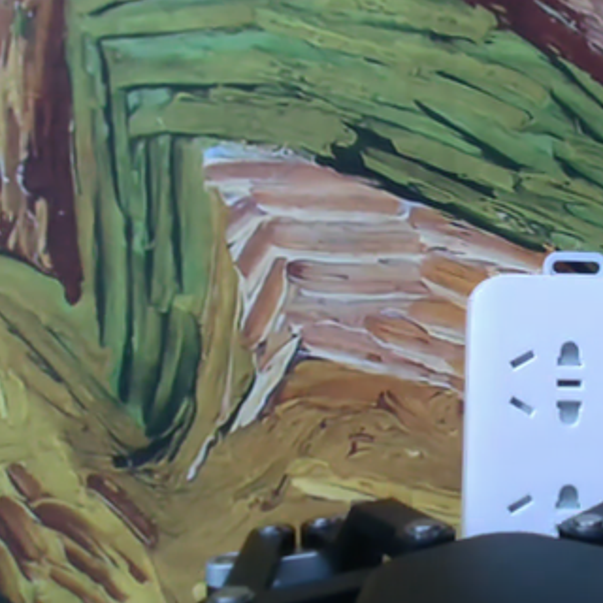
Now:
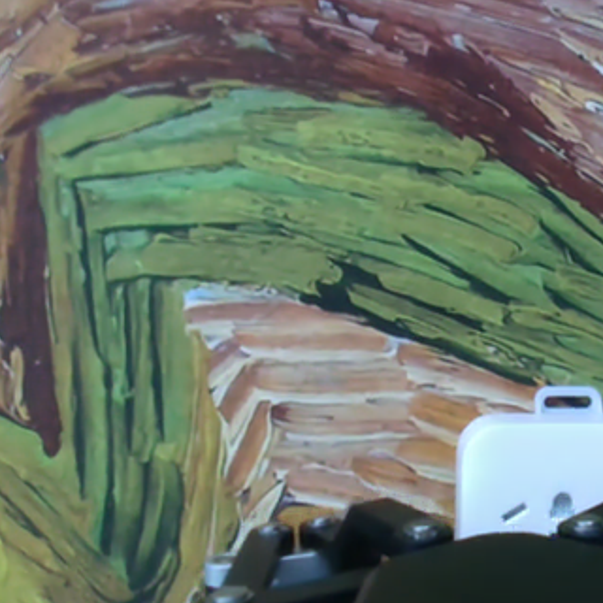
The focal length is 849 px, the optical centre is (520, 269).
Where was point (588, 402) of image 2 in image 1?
[597, 268]
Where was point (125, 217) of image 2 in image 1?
[148, 75]
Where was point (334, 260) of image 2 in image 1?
[348, 124]
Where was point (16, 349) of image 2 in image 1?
[40, 200]
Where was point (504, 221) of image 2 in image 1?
[515, 90]
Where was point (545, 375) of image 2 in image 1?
[554, 242]
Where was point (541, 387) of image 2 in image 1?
[551, 252]
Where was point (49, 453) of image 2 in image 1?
[71, 300]
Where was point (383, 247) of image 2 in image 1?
[396, 113]
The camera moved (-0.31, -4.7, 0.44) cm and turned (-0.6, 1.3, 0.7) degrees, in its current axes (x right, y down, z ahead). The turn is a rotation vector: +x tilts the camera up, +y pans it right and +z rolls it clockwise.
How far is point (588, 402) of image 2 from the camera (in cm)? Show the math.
In image 1: (597, 268)
Lens distortion: small
With the camera's turn undone = (597, 268) rotated by (0.6, -1.3, -0.7) degrees = (578, 258)
Parallax in y = 258 - 402 = -144 px
Pixels from centre = 258 - 269 = -11 px
Depth = (focal length * move down - pixels from centre * move ahead) / parallax = (849 * (-4.7) - (-11) * 0.44) / (-144) = (-3990.3 - (-4.84)) / (-144) = -3985.46 / (-144) = 27.7 cm
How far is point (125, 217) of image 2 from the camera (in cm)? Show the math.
In image 1: (148, 75)
Lens distortion: small
With the camera's turn undone = (148, 75) rotated by (0.6, -1.3, -0.7) degrees = (121, 68)
Parallax in y = 68 - 217 = -149 px
Pixels from centre = 68 - 269 = -201 px
Depth = (focal length * move down - pixels from centre * move ahead) / parallax = (849 * (-4.7) - (-201) * 0.44) / (-149) = (-3990.3 - (-88.44)) / (-149) = -3901.86 / (-149) = 26.2 cm
